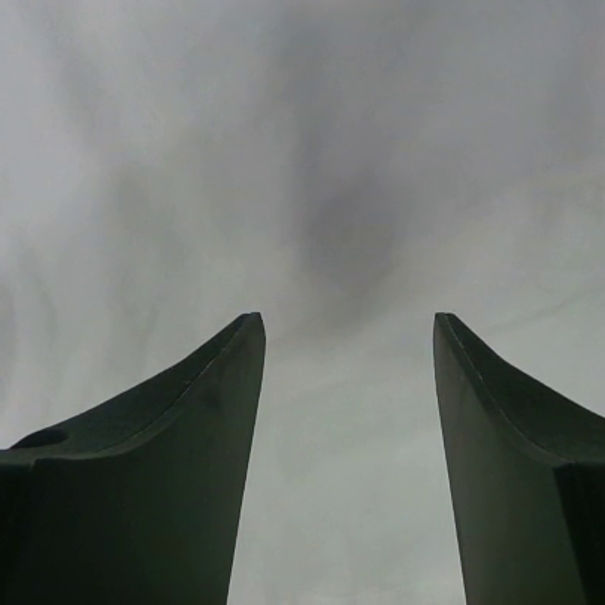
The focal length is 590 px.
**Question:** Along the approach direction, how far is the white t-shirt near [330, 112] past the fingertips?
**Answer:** 5.2cm

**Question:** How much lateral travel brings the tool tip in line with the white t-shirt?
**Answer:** Left by 0.4cm

